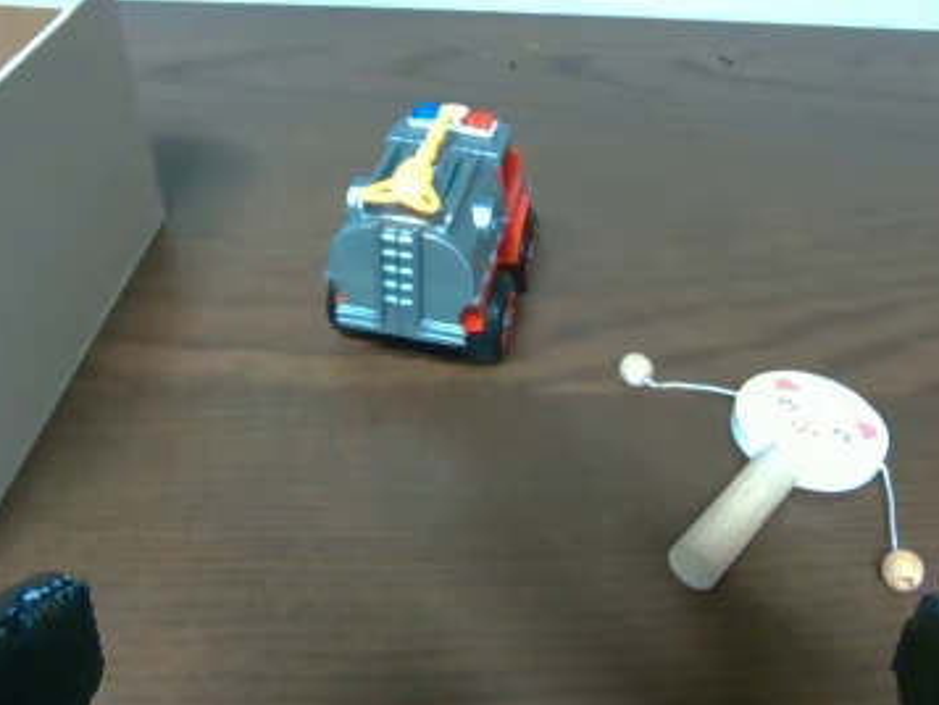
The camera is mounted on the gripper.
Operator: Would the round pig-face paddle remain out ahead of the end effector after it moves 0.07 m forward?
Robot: yes
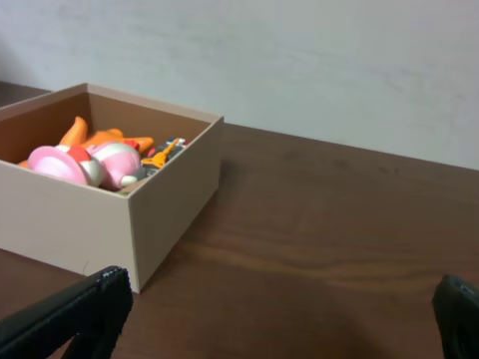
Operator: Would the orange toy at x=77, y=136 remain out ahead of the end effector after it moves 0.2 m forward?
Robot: yes
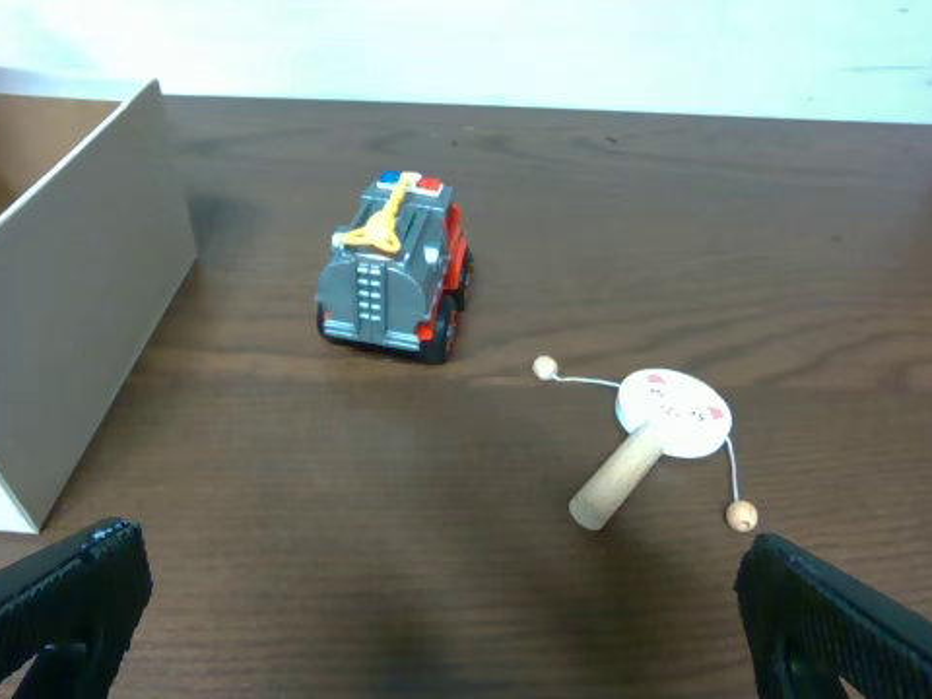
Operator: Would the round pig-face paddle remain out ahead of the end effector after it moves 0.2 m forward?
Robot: no
